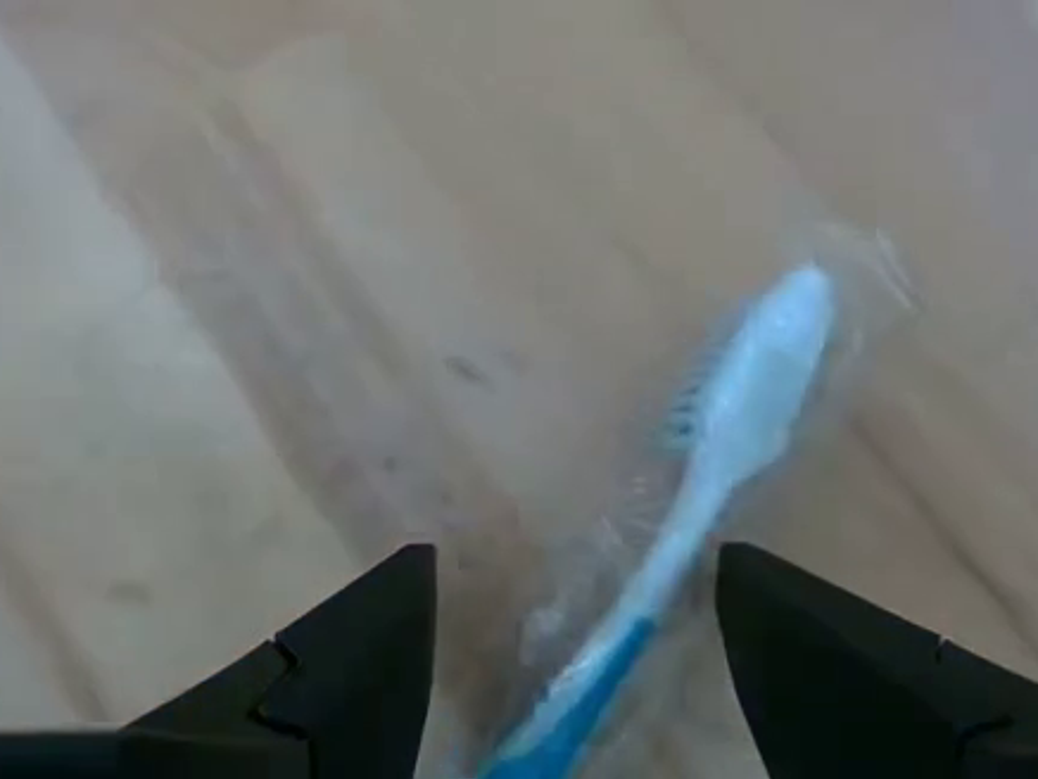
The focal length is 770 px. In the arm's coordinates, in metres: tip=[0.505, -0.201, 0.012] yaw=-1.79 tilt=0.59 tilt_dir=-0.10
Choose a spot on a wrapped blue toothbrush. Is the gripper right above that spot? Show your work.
Wrapped blue toothbrush: at (687, 523)
Going straight down, the gripper lands at: (573, 573)
Offset right in the image ≈ 0.017 m
Offset up in the image ≈ 0.007 m
Image right, in the arm's axes = (cos(yaw), sin(yaw)) = (cos(-1.79), sin(-1.79)) = (-0.217, -0.976)
Image up, in the arm's axes = (-sin(yaw), cos(yaw)) = (0.976, -0.217)
Move = offset right × image right + offset up × image up = 0.017 × (-0.217, -0.976) + 0.007 × (0.976, -0.217) = (0.003, -0.018) m
Target = tip + move = (0.505, -0.201) + (0.003, -0.018) = (0.508, -0.219) m
Length of the move = √(0.003² + (-0.018)²) = 0.018 m
Lined up (within 0.02 m)? 0.018 < 0.02, so yes
